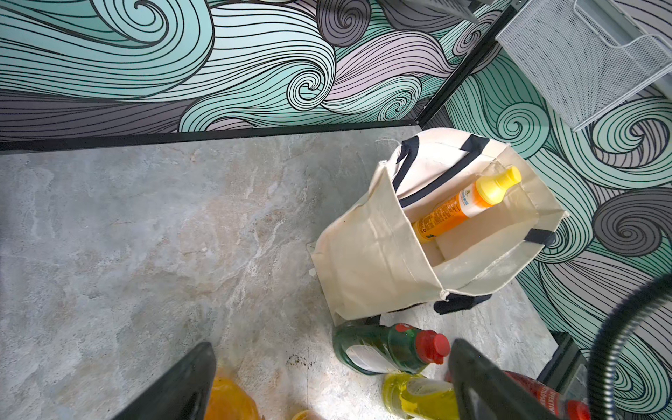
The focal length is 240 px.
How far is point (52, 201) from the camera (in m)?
0.339
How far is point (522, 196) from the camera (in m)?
0.408
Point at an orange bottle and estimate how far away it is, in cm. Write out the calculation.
Pixel: (484, 194)
Opposite edges: (461, 191), (474, 215)
Span in pixels = √((474 − 461)² + (215 − 191)²) = 27 px
Actual span ≈ 5.1 cm
Distance = focal length × actual span / span in pixels = 240 × 5.1 / 27 = 45.3 cm
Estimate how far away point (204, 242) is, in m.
0.394
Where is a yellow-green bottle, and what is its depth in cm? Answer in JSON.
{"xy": [421, 397], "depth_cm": 32.3}
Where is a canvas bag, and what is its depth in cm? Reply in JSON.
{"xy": [381, 273], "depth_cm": 28.7}
